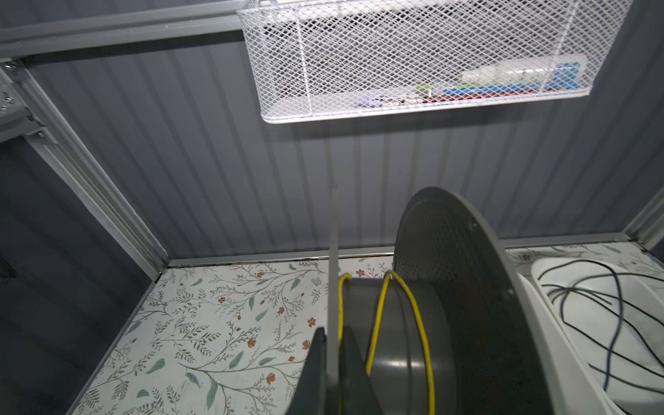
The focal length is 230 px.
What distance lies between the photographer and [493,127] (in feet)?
1.376

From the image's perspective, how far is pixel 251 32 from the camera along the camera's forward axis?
23.7cm

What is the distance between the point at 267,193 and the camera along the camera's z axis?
1.699 feet

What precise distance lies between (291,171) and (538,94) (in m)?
0.391

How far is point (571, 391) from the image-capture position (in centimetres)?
31.8

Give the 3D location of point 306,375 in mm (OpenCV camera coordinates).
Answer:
(-8, 47, 69)

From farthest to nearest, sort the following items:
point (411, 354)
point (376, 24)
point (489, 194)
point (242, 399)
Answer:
point (489, 194)
point (242, 399)
point (376, 24)
point (411, 354)

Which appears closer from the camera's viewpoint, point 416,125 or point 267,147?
point 416,125

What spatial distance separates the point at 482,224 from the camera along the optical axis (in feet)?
0.331

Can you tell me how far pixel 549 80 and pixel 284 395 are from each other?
55.1cm

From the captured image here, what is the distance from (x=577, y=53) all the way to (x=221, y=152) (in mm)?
543

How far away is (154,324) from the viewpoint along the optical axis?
0.488m

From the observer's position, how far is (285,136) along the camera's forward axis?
43.8cm

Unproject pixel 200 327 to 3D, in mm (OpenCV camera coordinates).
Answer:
(-269, 228, 474)

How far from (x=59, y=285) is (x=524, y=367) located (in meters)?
0.672

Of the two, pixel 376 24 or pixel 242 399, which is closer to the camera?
pixel 376 24

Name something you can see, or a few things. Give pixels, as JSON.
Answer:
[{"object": "dark grey plastic spool", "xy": [448, 287]}, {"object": "thin bright yellow wire", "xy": [379, 314]}]

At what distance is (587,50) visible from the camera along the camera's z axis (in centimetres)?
26.2
